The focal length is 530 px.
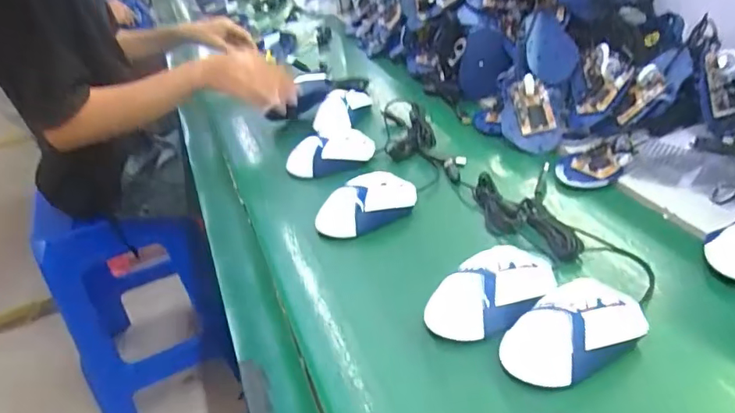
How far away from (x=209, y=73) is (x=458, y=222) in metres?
0.506

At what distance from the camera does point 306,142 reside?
76.9 centimetres

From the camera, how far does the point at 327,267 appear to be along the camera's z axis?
1.959ft

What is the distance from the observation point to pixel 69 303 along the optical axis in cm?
134.8

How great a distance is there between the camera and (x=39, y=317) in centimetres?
192.3

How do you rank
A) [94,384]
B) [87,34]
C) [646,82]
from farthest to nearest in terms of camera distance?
[94,384], [87,34], [646,82]

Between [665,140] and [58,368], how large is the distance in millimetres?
1864

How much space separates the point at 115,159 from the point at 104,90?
293 mm

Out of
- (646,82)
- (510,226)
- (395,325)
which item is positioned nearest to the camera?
(395,325)

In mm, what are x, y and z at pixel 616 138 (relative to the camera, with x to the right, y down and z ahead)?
(324, -89, 687)

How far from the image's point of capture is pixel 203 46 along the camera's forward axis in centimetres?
134.2

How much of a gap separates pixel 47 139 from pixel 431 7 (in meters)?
0.776

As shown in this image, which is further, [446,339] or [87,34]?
[87,34]

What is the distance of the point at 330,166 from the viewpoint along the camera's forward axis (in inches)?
29.66

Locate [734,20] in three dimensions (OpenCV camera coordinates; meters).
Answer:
(0.538, -0.273, 0.771)

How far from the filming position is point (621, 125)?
28.79 inches

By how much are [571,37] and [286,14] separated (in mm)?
1201

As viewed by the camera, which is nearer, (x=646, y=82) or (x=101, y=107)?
(x=646, y=82)

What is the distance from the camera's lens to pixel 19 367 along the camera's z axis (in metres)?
1.743

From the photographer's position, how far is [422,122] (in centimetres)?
78.8

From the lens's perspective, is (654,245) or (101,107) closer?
(654,245)

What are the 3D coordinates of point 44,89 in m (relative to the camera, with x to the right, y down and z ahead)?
(-0.561, -0.204, 0.913)

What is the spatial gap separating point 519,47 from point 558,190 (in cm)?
27.8
